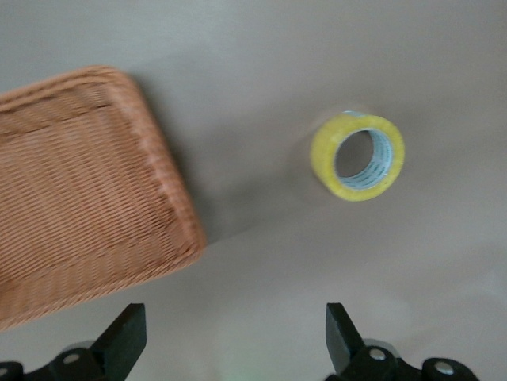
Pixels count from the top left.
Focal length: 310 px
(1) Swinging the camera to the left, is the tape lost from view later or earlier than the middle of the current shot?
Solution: Earlier.
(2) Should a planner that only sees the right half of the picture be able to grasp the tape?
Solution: Yes.
